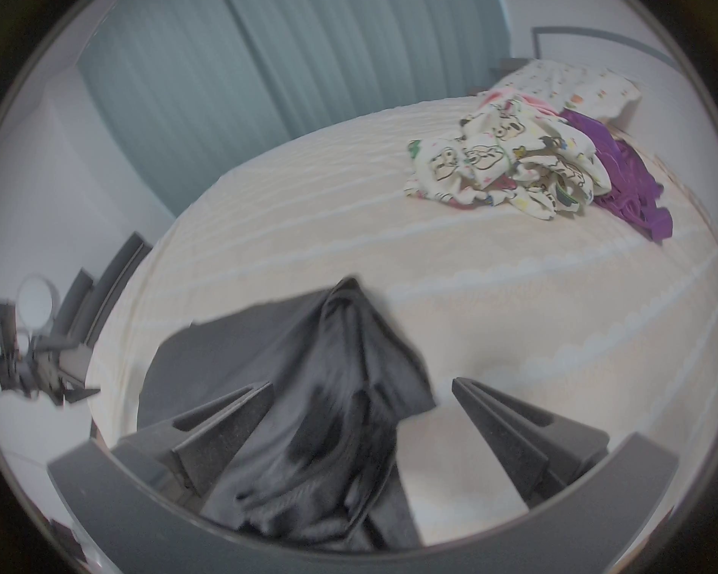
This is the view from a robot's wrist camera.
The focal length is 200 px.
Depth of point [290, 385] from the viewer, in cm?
I'd estimate 12.1 centimeters.
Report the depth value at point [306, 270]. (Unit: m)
Roughly 0.206 meters from the viewpoint.
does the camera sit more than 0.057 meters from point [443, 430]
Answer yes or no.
yes
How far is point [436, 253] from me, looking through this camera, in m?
0.169 meters from the camera.
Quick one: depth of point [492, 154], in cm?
Close to 15.6 centimeters.
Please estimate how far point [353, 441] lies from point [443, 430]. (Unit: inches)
2.1 inches
